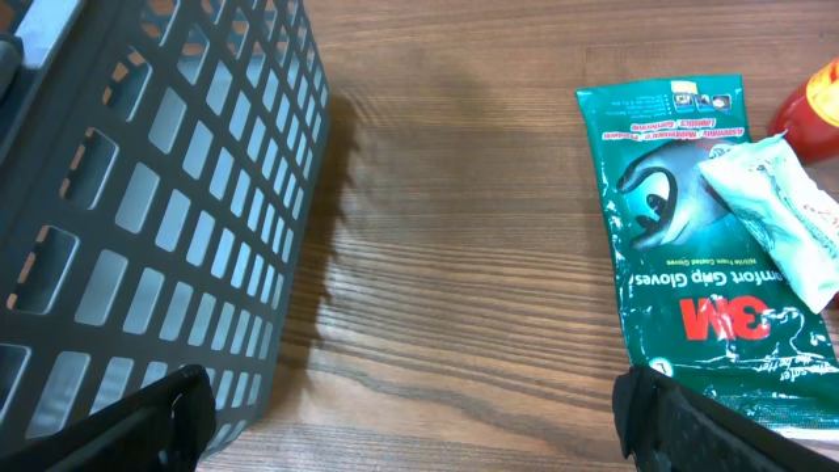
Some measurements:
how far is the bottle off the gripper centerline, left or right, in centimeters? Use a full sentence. The lateral move that lines the hand up with the bottle is 28.7cm to the right.
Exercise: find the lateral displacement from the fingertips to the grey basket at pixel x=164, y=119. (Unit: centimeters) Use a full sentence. I need to move sideways to line up with the grey basket, and the move is 10.7cm to the left.
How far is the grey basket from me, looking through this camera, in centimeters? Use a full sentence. The camera depth at the grey basket is 17.7cm.
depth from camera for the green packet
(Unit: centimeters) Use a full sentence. The distance between the lens and the green packet is 30.1cm.
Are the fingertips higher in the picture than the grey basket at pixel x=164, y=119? No.
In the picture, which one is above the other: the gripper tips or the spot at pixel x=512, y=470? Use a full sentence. In the picture, the gripper tips are above the spot at pixel x=512, y=470.
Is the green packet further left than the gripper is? no
